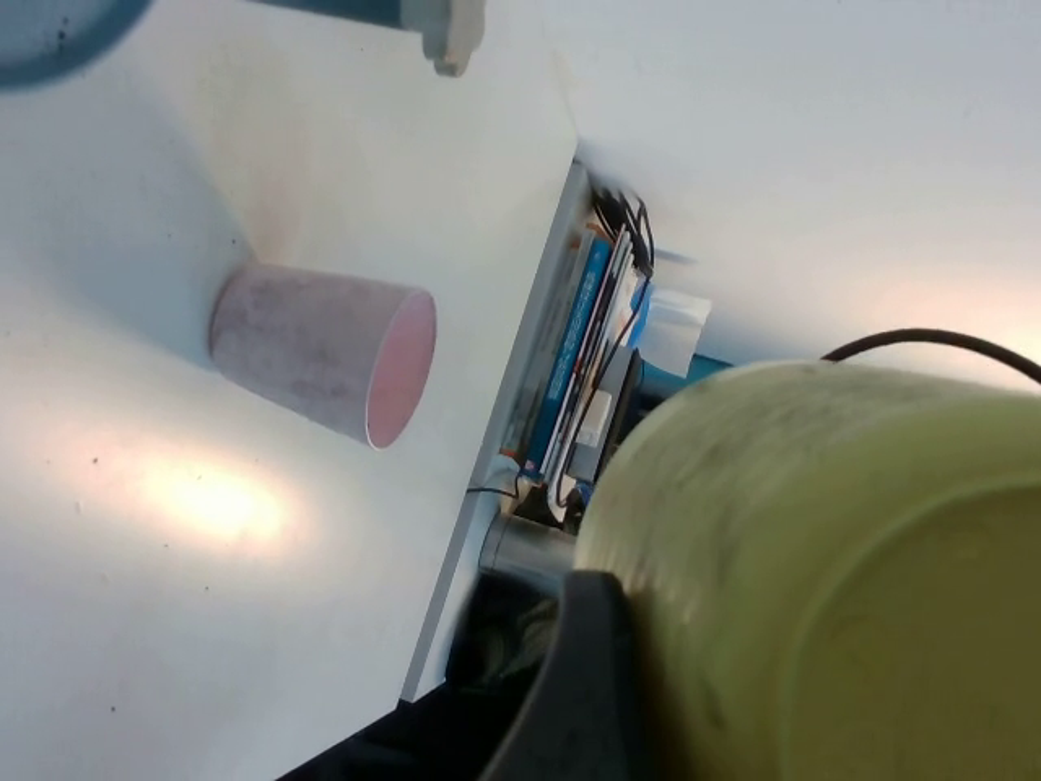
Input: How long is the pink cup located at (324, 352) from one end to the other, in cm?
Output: ~10.8 cm
